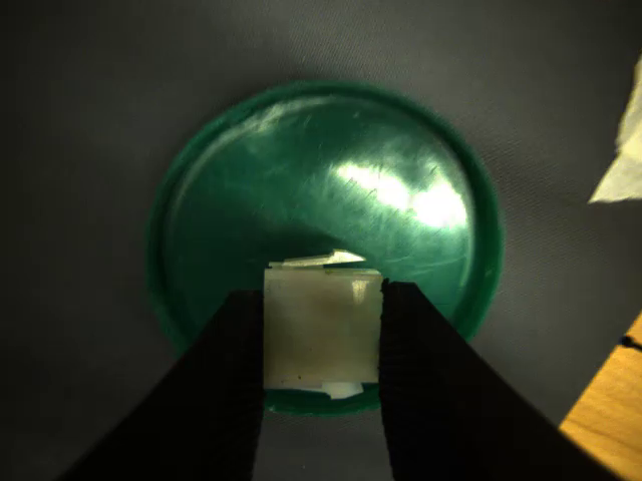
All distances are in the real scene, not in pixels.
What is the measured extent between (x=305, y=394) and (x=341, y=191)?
55 mm

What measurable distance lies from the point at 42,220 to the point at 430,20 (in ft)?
0.37

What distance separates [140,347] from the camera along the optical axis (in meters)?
0.17

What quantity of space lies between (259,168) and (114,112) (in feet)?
0.13

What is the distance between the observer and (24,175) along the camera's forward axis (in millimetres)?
155

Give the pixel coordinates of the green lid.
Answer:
[302, 179]

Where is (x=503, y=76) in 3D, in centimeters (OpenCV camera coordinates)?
(4.8, -4.4, 16.2)

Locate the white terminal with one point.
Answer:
(321, 336)

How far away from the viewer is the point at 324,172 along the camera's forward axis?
159 millimetres

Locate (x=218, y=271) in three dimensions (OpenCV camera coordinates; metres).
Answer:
(-0.028, 0.008, 0.164)

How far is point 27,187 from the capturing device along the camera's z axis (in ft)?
0.51

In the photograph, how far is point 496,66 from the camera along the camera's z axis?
0.530 ft

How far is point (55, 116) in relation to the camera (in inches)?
6.01

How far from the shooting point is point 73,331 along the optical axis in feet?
0.54

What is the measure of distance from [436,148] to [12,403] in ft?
0.44

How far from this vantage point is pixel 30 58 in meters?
0.15
